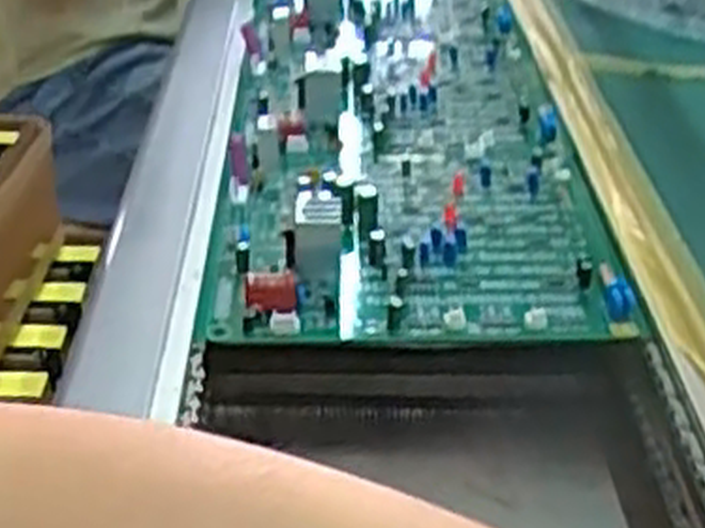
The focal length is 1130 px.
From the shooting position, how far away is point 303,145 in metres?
0.637

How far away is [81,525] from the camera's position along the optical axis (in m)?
0.190

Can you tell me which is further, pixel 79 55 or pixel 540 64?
pixel 79 55

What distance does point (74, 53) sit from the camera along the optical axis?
1.123 meters

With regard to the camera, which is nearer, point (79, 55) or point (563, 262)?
point (563, 262)

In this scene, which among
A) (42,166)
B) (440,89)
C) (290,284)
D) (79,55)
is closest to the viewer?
(290,284)

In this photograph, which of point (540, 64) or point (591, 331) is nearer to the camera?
point (591, 331)

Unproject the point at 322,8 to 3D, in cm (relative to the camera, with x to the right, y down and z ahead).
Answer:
(-2.2, -18.1, 80.3)

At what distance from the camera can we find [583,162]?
0.612m

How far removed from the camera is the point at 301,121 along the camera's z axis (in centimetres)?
63.7

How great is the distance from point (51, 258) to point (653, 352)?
30.0 cm

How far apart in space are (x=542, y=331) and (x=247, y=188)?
0.186 metres

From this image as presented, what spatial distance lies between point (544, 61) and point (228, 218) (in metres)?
0.277

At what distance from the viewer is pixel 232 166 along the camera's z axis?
0.603 meters

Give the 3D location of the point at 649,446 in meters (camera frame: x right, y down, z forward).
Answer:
(0.121, 0.075, 0.475)

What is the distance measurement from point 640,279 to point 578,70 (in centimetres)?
23.3

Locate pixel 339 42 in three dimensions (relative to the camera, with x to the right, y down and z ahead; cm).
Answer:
(-1.0, -16.2, 83.0)

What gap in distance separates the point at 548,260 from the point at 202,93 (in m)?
0.256

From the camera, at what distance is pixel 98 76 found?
1140 millimetres

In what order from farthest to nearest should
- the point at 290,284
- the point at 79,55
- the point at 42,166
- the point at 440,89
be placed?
the point at 79,55, the point at 440,89, the point at 42,166, the point at 290,284

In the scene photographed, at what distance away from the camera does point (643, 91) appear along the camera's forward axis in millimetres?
693

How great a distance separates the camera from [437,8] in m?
0.847

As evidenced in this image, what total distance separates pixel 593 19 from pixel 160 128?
0.341 metres
